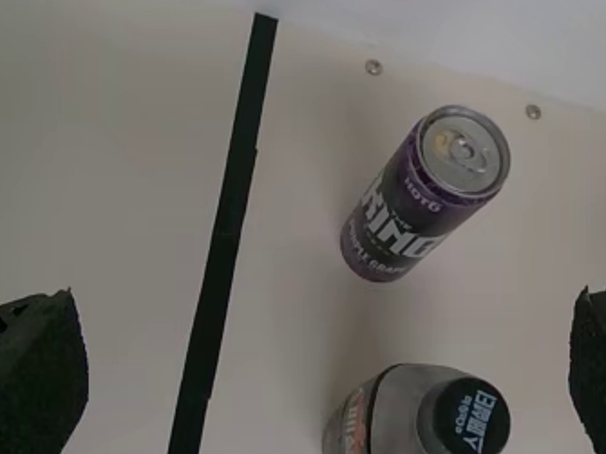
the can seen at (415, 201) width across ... 5 cm
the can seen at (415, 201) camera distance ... 39 cm
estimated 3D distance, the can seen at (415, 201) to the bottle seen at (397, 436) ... 13 cm
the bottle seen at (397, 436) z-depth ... 34 cm
